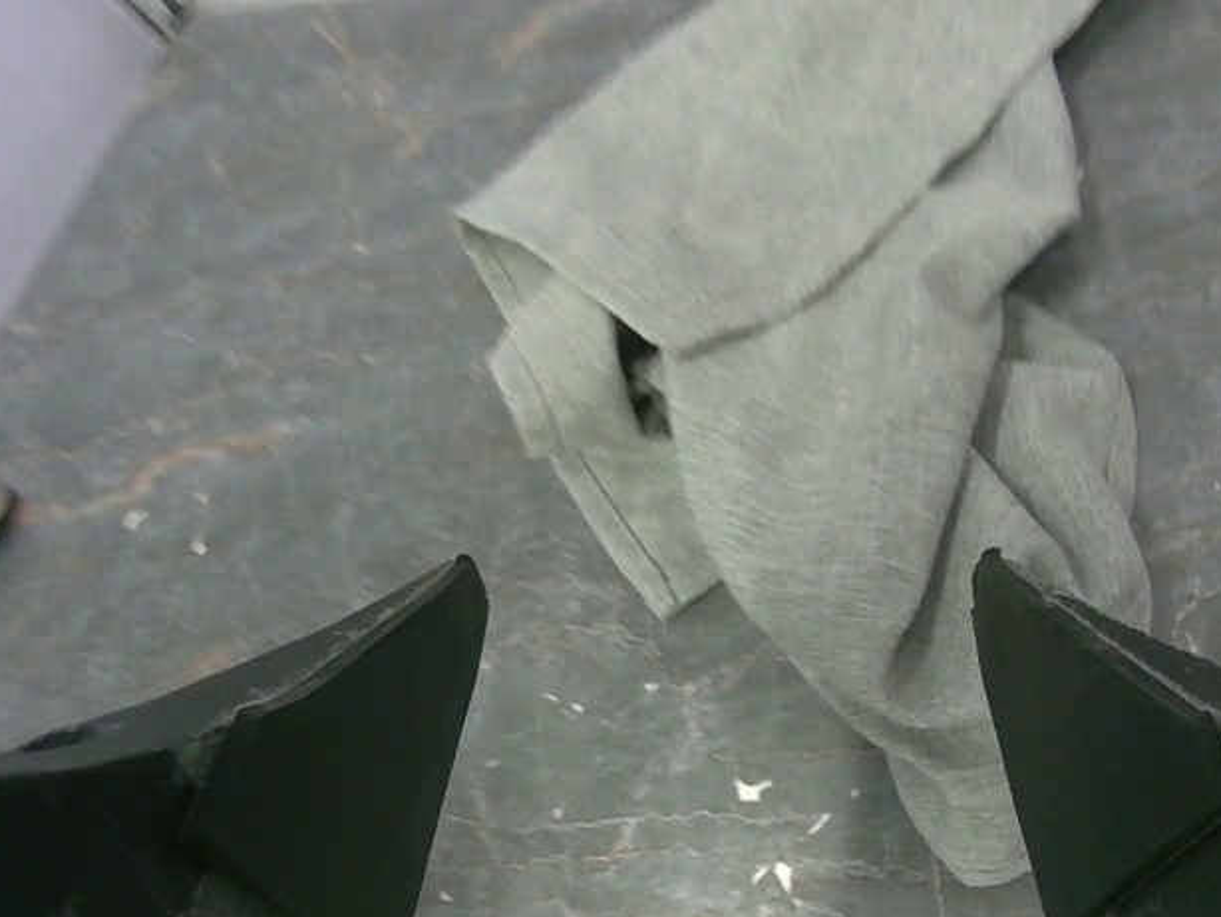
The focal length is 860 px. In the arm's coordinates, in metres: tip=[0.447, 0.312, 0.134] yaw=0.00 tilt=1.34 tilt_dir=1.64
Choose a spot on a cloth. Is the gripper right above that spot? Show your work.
Cloth: pixel (754, 239)
Going straight down, the gripper lands at: (811, 661)
Offset right in the picture ≈ -0.019 m
Offset up in the picture ≈ 0.152 m
Picture right, in the arm's axes = (cos(yaw), sin(yaw)) = (cos(0.00), sin(0.00)) = (1.000, 0.000)
Picture up, in the arm's axes = (-sin(yaw), cos(yaw)) = (0.000, 1.000)
Move = offset right × picture right + offset up × picture up = -0.019 × (1.000, 0.000) + 0.152 × (0.000, 1.000) = (-0.019, 0.152) m
Goal = tip + move = (0.447, 0.312) + (-0.019, 0.152) = (0.428, 0.464) m
Length of the move = √((-0.019)² + 0.152²) = 0.153 m
Lined up (within 0.02 m)? 0.153 ≥ 0.02, so no
